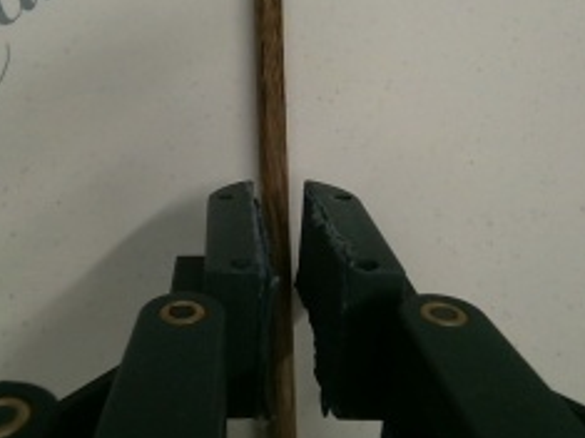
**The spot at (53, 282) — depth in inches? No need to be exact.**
4 in

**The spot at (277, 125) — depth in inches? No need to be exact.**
5 in

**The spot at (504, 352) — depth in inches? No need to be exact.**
3 in

